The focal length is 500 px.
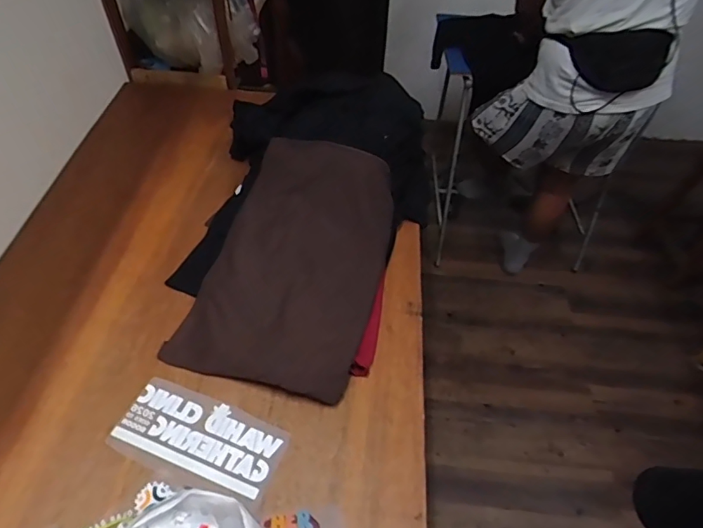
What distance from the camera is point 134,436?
0.84 metres

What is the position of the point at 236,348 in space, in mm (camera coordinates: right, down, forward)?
(-217, 160, 945)

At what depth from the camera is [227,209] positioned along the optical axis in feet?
3.84

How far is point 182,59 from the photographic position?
1.50 metres

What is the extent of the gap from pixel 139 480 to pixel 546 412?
1.42m

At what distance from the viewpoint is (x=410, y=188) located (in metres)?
1.24

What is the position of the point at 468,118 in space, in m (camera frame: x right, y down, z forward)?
(0.430, -0.533, 1.840)

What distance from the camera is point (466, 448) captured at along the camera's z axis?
165.5 cm

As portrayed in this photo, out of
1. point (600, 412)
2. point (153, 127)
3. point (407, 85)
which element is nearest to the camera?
point (153, 127)

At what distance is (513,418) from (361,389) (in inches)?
41.10

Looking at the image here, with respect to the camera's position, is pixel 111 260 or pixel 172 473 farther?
pixel 111 260

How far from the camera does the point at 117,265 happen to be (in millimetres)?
1076

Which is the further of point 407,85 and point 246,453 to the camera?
point 407,85

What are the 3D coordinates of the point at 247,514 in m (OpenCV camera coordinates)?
(-0.151, 0.363, 0.727)

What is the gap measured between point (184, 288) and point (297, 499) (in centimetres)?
47.8

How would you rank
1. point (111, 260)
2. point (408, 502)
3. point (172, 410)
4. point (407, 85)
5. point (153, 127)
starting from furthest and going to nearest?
1. point (407, 85)
2. point (153, 127)
3. point (111, 260)
4. point (172, 410)
5. point (408, 502)

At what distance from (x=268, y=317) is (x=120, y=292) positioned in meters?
0.32

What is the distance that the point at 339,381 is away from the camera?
91.7 centimetres

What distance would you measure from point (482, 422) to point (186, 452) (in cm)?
117.2

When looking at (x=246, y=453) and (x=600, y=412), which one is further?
(x=600, y=412)

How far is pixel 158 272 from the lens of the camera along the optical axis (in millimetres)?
1055

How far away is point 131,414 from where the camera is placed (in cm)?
86.5

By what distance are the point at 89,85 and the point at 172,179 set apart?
0.40m
